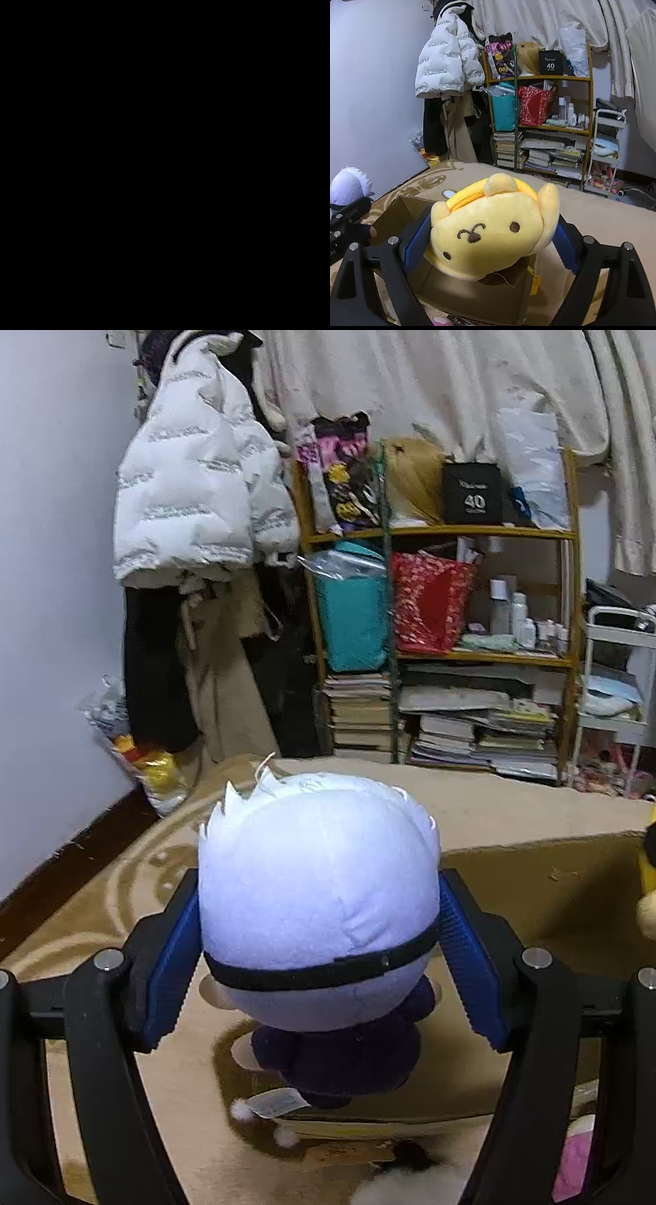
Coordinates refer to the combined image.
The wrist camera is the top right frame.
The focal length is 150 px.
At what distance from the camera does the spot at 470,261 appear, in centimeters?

around 7.6 centimeters

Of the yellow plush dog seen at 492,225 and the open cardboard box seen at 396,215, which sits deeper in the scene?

the open cardboard box

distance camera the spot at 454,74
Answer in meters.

around 0.756 meters

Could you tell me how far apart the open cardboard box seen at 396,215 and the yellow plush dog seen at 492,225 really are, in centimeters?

around 24.6 centimeters

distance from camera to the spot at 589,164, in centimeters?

around 89.6 centimeters

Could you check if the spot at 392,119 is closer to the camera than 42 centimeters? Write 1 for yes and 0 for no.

0

